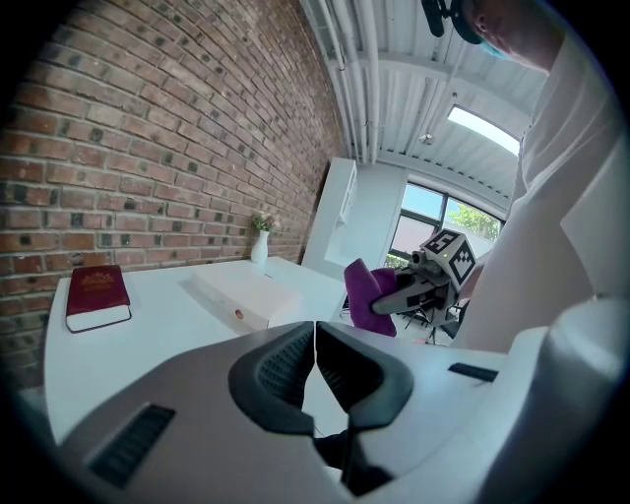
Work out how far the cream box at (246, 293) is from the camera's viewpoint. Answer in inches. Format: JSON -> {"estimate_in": 16.1}
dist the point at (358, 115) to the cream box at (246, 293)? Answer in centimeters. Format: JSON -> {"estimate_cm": 218.0}
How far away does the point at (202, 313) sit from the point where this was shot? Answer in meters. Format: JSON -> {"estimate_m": 0.340}
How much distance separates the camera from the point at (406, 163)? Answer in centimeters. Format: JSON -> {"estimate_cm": 246.3}
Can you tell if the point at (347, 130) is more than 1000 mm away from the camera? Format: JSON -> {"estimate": true}
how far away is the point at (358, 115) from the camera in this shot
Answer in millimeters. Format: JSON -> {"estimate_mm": 1425}
